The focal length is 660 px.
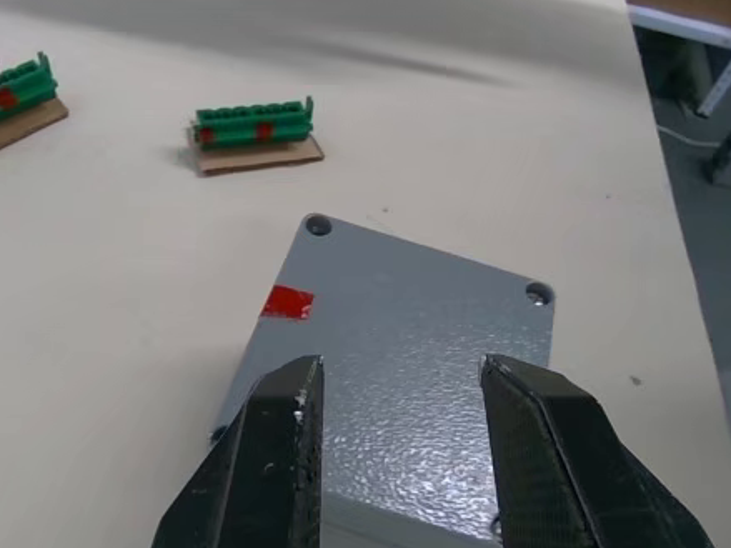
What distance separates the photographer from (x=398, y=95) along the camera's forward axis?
293 mm

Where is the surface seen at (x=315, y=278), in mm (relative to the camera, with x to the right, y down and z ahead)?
(-12, 1, 157)

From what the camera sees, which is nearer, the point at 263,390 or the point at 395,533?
the point at 263,390

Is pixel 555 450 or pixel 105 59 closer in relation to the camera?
pixel 555 450

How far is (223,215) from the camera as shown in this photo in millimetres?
234

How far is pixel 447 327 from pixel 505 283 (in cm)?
2.2

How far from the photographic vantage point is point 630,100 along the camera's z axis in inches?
12.70

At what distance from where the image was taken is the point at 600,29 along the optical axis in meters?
0.36

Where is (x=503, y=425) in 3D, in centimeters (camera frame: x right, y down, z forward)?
(1.9, 2.1, 9.0)

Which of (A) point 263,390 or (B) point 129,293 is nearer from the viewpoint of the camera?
(A) point 263,390

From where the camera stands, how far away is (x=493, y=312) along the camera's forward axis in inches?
6.27

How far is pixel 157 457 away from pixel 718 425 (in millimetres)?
176

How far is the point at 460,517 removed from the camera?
0.406 ft

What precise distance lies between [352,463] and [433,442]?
0.059 feet

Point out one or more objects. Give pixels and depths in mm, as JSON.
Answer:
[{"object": "small grey square plastic box", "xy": [407, 377], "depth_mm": 143}]

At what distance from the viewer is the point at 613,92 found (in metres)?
0.33

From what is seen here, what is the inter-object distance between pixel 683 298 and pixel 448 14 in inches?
7.29

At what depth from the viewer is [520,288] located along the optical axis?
166 mm
